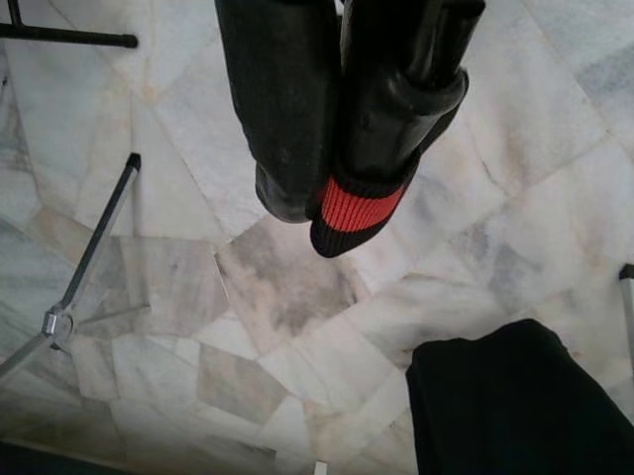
Point (434, 256) appears at a camera distance of 84.5 centimeters.
From the viewpoint of this photo, point (587, 192) is 93.4 centimeters away.
The camera is separated from point (68, 205) by 95.2 centimeters.
The range from the camera to point (562, 175) is 94.3 centimeters.
Measured point to point, point (147, 304) and point (434, 256) are 75.4 centimeters apart.
For point (147, 304) versus point (253, 227), the deeper object is point (147, 304).
